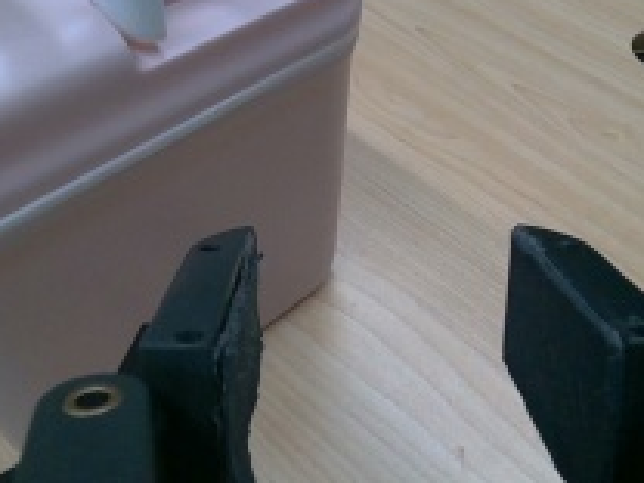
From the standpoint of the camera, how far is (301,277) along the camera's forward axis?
273mm

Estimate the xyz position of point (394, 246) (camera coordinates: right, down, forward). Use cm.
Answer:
(3.4, 0.2, 31.2)

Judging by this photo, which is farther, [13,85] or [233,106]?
[233,106]

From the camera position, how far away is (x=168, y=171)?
6.97 inches

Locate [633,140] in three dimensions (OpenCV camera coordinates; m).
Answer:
(0.168, -0.054, 0.360)

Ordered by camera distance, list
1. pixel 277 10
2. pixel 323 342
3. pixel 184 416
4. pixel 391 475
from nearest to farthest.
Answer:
pixel 184 416
pixel 277 10
pixel 391 475
pixel 323 342

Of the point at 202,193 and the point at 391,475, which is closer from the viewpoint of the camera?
the point at 202,193

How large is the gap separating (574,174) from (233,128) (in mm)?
221

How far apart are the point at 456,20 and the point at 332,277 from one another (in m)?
0.220

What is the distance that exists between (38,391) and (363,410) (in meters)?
0.119

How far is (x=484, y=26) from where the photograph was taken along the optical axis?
1.400 feet

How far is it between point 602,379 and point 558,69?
14.23 inches

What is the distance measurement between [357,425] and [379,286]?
0.215 ft

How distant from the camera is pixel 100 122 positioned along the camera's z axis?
15.4cm

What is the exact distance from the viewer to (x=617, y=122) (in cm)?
37.0

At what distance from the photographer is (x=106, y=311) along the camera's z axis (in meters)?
0.197

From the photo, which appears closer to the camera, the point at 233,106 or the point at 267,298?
the point at 233,106

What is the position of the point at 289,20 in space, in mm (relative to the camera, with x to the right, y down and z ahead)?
(-9, -59, 178)

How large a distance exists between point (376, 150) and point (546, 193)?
89 mm

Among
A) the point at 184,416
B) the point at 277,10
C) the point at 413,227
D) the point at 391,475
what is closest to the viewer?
the point at 184,416

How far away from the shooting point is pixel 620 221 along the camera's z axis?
0.324 meters

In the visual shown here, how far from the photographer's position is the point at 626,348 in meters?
0.072

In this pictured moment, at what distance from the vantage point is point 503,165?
34.7 cm
